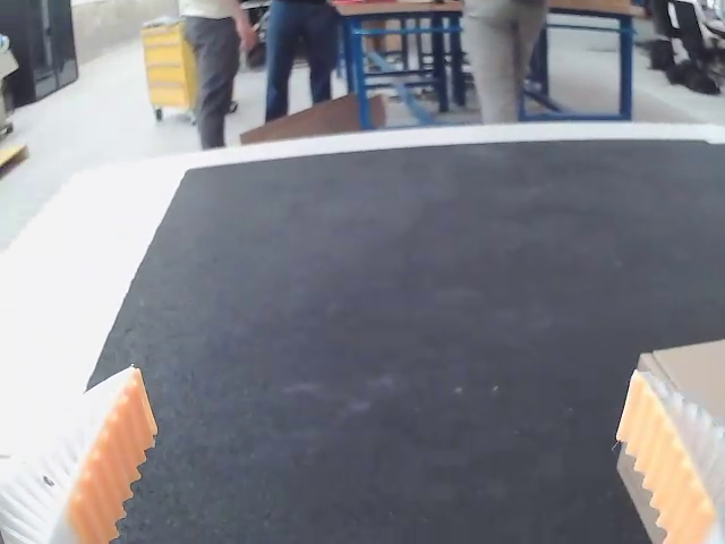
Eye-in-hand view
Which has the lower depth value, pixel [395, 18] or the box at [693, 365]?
the box at [693, 365]
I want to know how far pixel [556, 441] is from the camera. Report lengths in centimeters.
38 cm
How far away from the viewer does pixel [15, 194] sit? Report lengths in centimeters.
335 cm
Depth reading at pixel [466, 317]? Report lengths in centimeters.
51 cm
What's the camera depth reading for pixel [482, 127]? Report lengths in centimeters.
106 cm
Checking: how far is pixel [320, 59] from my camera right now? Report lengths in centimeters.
313 cm
